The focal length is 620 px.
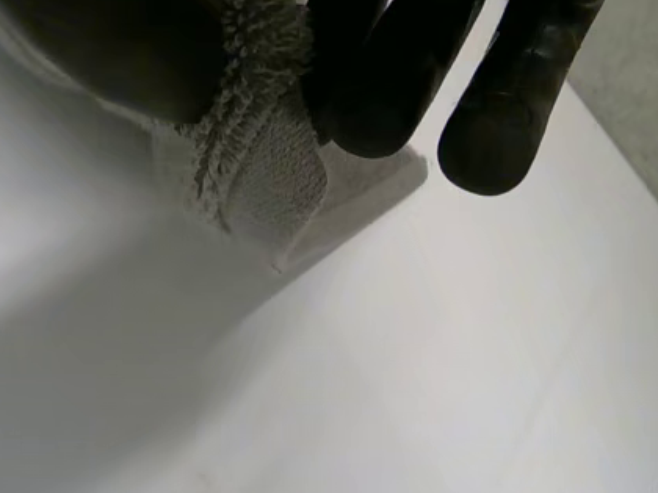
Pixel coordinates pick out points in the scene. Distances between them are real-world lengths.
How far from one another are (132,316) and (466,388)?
0.208 meters

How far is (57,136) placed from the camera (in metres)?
0.281

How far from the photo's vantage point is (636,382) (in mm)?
523

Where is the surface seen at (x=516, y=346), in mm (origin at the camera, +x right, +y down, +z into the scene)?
(125, 66, 429)

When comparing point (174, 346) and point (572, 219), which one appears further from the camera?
point (572, 219)

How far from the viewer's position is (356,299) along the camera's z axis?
1.155ft

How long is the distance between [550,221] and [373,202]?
21.8 centimetres

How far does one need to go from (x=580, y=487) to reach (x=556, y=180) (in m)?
0.284

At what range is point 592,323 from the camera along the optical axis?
0.512 metres

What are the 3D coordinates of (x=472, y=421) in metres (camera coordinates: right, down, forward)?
(0.083, 0.101, 0.375)

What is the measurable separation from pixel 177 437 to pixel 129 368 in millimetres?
35

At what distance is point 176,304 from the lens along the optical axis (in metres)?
0.286

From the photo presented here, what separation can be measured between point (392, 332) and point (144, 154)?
169 millimetres

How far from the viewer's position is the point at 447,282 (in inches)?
16.07

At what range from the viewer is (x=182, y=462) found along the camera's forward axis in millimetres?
261

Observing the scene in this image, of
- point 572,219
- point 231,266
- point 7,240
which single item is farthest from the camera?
point 572,219

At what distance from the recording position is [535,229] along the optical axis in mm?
515

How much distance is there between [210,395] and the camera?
28.0cm

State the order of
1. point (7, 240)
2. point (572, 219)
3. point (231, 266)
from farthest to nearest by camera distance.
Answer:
point (572, 219) > point (231, 266) > point (7, 240)

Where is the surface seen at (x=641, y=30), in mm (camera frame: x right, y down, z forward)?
(340, -236, 671)

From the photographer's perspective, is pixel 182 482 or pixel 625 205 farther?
pixel 625 205

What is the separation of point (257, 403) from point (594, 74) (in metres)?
0.609

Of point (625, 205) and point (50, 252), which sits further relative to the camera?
point (625, 205)
